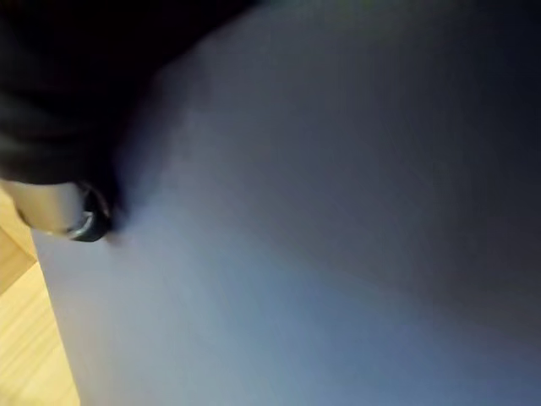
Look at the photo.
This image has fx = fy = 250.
Query: What depth does the camera see the spot at pixel 221,200 at?
Result: 0.063 metres
Query: What depth does the camera see the spot at pixel 183,369 at?
Result: 0.123 metres
Query: What depth does the camera see the spot at pixel 172,132 at?
Result: 0.065 metres
Query: What depth does the camera see the spot at pixel 150,285 at?
Result: 0.113 metres
